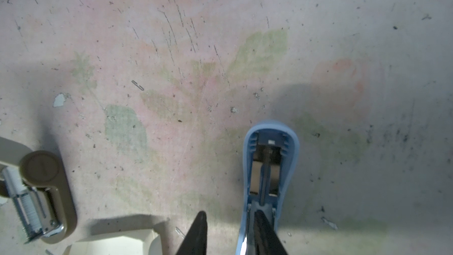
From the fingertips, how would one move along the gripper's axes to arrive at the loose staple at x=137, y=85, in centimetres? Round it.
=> Left: 7 centimeters; up: 5 centimeters; forward: 7 centimeters
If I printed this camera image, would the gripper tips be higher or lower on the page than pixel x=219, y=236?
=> Higher
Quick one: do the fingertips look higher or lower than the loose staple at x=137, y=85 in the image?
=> Lower
